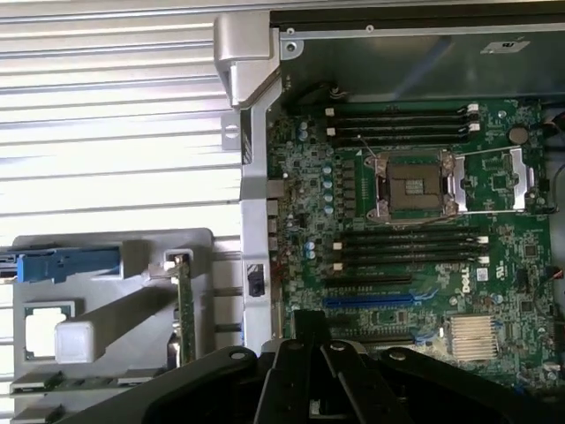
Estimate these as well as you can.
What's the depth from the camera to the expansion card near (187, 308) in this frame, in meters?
0.323 meters

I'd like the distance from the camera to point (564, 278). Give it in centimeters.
35.6 centimeters

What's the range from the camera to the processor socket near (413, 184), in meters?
0.363 meters

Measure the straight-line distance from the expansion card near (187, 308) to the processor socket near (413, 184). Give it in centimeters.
25.8 centimeters

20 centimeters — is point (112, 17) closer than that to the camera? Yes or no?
no

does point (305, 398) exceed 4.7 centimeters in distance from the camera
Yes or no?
yes

